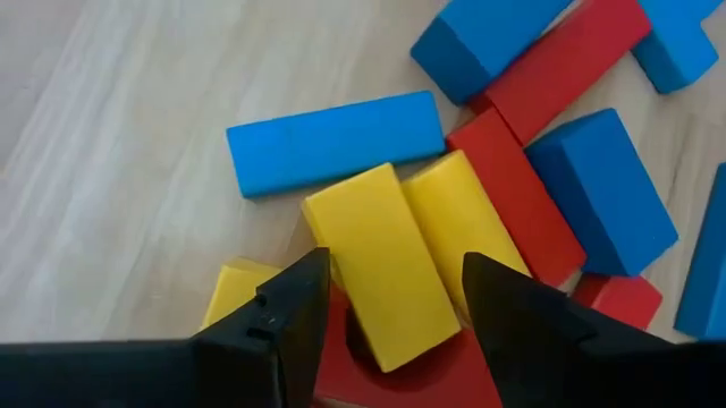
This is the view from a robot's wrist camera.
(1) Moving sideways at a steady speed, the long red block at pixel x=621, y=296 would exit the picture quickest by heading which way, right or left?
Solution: Right.
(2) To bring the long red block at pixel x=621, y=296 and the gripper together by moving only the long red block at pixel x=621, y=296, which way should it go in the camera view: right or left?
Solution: Left.
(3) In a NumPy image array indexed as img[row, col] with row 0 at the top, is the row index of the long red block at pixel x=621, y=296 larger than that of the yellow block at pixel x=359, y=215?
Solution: Yes.
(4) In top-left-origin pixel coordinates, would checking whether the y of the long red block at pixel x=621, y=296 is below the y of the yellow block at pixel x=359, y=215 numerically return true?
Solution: No.
